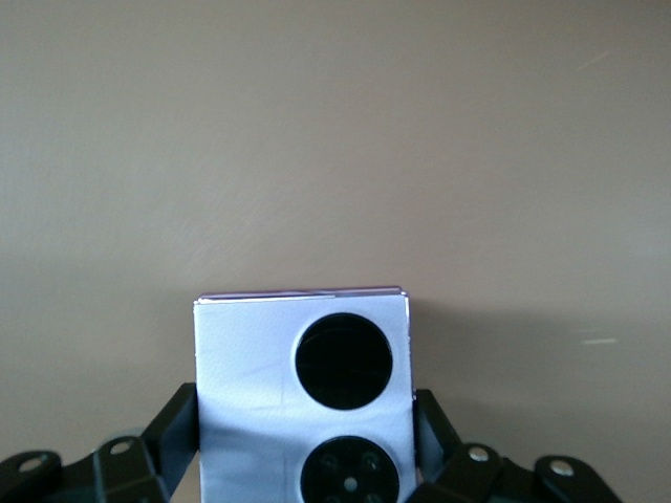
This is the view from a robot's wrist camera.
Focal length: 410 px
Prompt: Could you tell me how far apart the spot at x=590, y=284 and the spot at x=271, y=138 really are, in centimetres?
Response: 17.1

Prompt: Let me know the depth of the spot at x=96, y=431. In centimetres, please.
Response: 19.6

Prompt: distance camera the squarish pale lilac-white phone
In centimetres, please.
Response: 13.3

